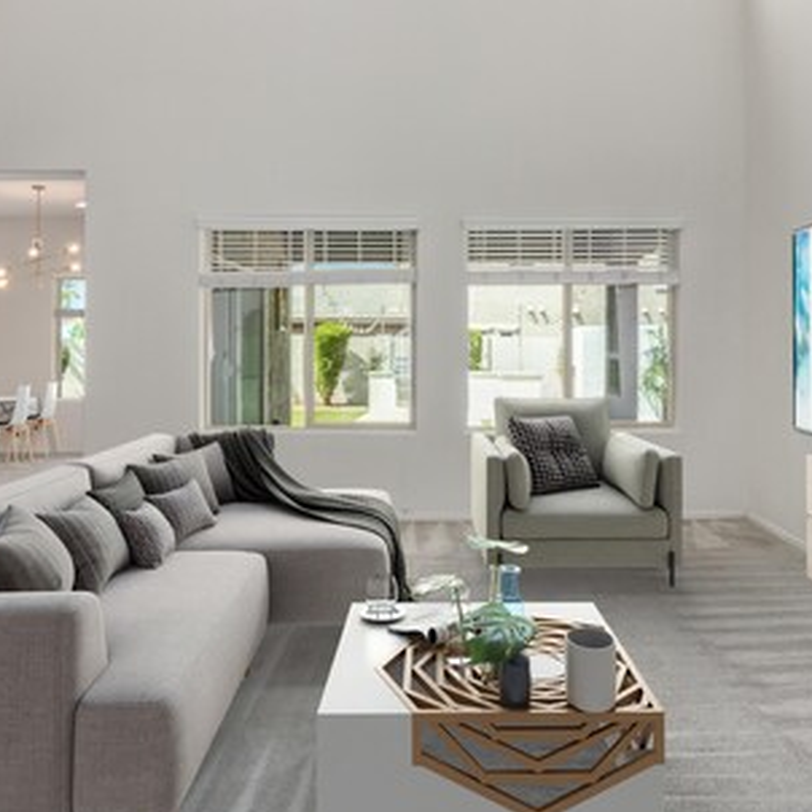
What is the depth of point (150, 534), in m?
3.529
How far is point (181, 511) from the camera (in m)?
3.988
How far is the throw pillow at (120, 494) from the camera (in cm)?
364.1
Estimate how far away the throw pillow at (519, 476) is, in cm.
493.4
